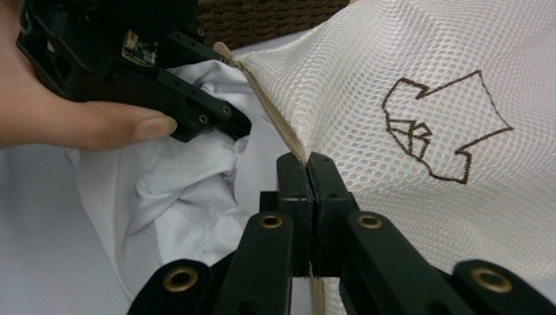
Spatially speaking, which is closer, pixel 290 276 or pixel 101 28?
pixel 290 276

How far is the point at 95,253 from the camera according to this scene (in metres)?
0.213

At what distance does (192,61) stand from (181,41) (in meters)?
0.013

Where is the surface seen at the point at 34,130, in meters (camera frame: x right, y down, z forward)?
(-0.102, -0.012, 0.118)

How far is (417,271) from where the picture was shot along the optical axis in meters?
0.056

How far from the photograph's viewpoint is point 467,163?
0.136m

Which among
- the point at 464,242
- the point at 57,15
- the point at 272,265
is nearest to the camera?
the point at 272,265

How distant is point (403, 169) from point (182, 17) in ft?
0.388

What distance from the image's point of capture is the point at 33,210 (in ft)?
0.714

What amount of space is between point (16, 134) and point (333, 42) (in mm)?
145

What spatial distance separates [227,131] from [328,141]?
0.081 m

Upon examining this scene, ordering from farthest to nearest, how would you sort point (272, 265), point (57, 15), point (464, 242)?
1. point (464, 242)
2. point (57, 15)
3. point (272, 265)

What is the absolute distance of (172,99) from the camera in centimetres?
14.5

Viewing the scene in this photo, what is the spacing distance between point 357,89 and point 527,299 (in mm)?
106

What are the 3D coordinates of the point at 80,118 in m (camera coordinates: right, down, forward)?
(-0.085, -0.017, 0.122)

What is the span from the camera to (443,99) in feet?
0.450

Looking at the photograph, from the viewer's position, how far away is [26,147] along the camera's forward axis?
23.7 centimetres

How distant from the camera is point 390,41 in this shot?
151mm

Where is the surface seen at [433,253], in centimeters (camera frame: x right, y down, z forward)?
(8.6, 5.3, 15.6)

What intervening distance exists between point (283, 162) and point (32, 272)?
0.706 feet

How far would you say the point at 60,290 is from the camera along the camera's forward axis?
0.199 metres

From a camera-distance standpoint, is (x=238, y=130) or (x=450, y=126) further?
(x=238, y=130)
